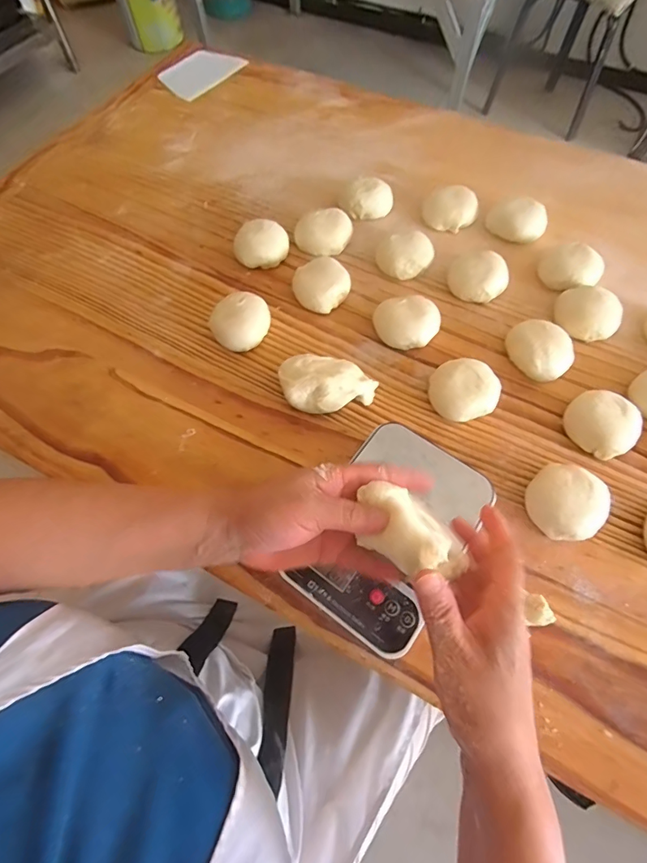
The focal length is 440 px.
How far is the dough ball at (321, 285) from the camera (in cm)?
51.8
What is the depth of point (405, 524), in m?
0.262
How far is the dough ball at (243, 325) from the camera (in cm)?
49.5
